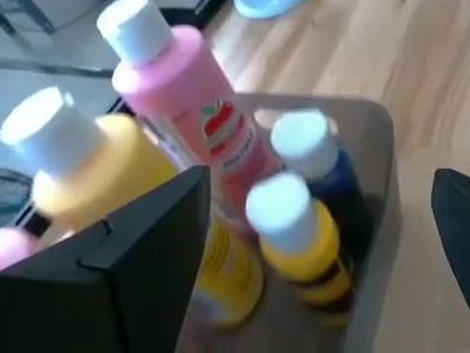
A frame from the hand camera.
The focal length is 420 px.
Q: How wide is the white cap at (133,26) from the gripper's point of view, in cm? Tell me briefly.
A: About 3 cm.
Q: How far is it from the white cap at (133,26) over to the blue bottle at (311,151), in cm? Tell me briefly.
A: Close to 10 cm.
